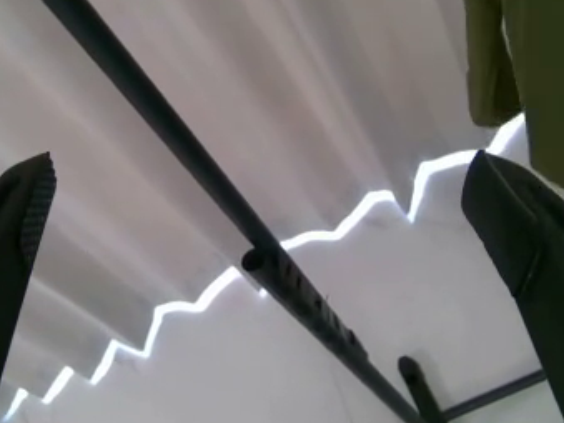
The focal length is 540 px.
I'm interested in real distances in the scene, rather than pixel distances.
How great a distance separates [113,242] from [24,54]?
0.496m

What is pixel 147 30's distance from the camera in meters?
0.914

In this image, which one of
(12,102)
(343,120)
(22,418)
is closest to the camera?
(12,102)

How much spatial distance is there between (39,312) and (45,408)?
37.8 cm

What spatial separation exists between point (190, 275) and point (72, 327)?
32.7 centimetres

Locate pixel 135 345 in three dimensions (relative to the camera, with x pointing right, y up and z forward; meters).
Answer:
(-0.391, -0.356, 1.415)

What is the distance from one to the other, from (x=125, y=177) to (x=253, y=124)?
0.950ft

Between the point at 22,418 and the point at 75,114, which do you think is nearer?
the point at 75,114

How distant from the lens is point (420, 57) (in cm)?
112.9

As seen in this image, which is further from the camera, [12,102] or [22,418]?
[22,418]

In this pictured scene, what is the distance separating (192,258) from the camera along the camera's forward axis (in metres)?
1.331

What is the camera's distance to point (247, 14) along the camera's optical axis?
3.126 ft

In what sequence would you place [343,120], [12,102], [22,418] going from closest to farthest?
[12,102]
[343,120]
[22,418]

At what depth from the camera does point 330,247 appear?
137.5 centimetres

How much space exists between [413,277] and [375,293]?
0.091 meters

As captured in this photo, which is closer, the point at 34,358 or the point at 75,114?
the point at 75,114

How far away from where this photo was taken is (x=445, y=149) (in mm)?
1328

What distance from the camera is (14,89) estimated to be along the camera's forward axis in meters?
0.895

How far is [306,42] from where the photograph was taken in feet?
3.376

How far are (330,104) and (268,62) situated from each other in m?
0.177

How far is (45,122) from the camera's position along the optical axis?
95.9 centimetres

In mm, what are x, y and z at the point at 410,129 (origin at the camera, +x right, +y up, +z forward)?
(284, 188, 1257)

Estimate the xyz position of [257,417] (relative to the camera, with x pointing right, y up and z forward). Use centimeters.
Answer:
(-5.9, -45.0, 120.7)
